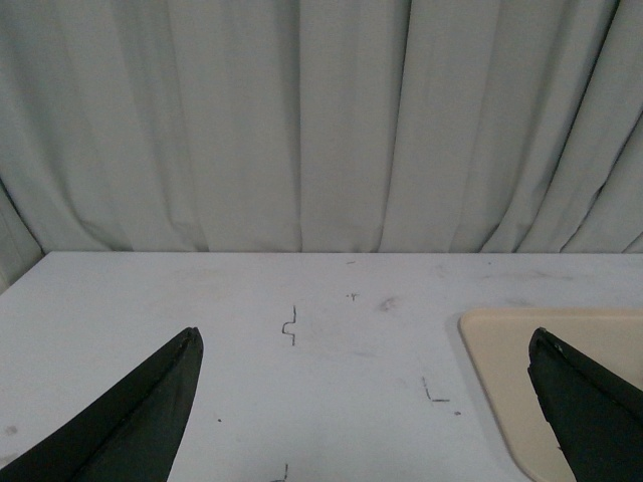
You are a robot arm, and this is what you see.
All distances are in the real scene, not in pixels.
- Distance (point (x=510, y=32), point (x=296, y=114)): 10.2 inches.
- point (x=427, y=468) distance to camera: 13.1 inches.
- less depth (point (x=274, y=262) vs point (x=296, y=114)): Point (x=296, y=114).
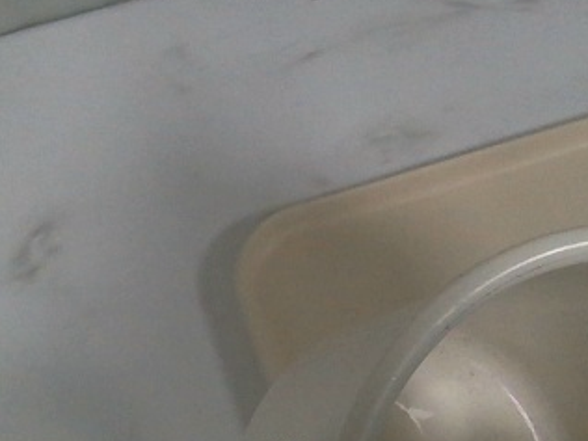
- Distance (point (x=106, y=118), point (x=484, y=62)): 7.3 inches.
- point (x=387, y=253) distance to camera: 12.7 inches.
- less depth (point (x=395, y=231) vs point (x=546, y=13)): Point (x=395, y=231).
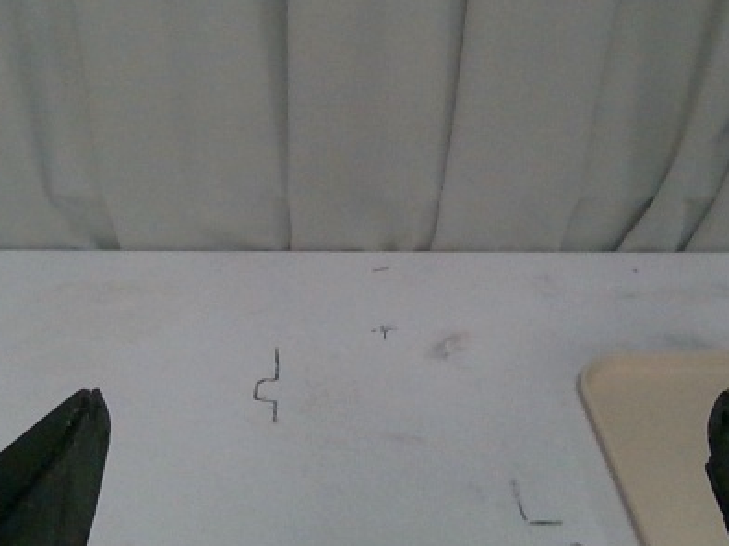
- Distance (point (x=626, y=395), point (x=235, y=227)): 12.5 inches.
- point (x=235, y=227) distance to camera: 23.6 inches.
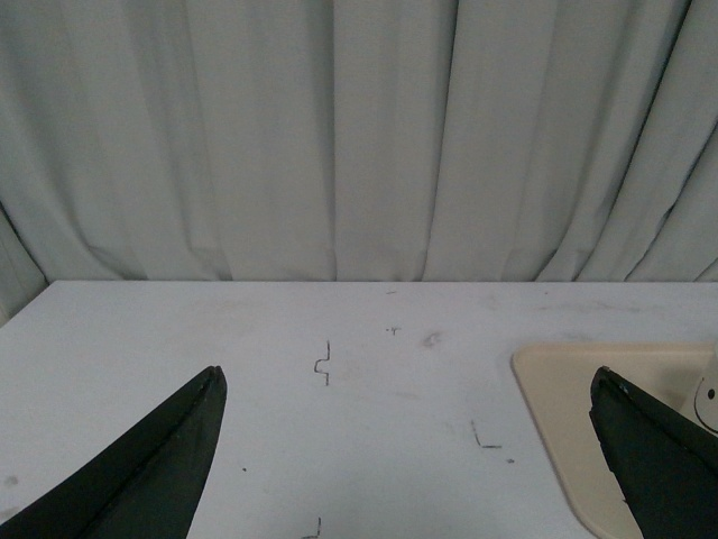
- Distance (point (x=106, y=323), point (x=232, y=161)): 10.1 inches.
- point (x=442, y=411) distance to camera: 16.8 inches.
